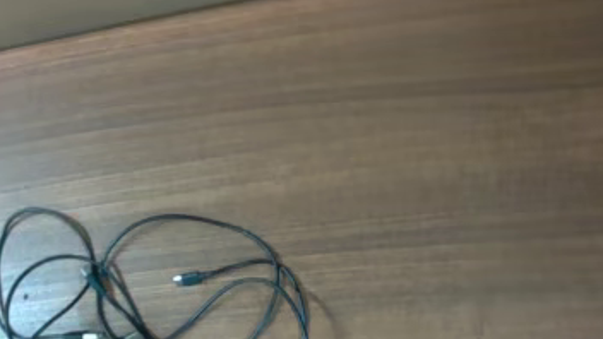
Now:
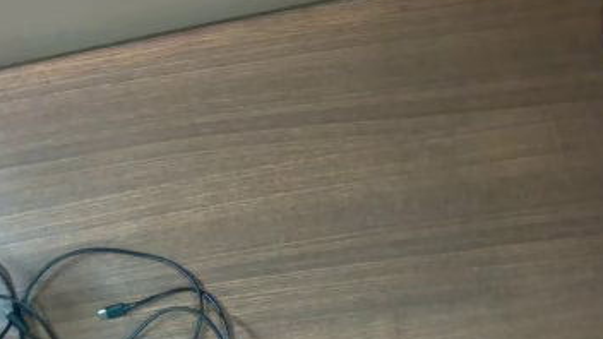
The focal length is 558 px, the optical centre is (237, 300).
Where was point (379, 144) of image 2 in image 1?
[475, 120]
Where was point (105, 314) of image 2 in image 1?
[180, 281]
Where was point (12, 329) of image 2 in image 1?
[90, 290]
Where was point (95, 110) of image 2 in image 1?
[181, 75]
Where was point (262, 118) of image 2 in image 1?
[352, 89]
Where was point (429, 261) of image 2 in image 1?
[520, 247]
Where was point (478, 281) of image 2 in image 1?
[574, 272]
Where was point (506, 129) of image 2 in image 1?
out of view
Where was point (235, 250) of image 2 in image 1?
[315, 225]
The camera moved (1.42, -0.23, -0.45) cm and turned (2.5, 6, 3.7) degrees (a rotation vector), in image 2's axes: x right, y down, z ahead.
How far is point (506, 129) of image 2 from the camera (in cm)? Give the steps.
In image 1: out of view, so can't triangulate
Depth ≈ 46.9 cm
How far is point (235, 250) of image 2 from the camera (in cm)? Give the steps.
In image 1: (315, 225)
Lens distortion: small
Without the rotation = (315, 225) rotated by (-2.5, -6, -3.7) degrees = (252, 247)
Parallax in x = 252 - 235 = 17 px
Pixels from centre = 252 - 237 = 15 px
Depth = (focal length × move right - pixels from centre × move ahead) / parallax = (558 × 1.42 - 15 × (-0.45)) / 17 = (792.36 - (-6.75)) / 17 = 799.11 / 17 = 47.0 cm
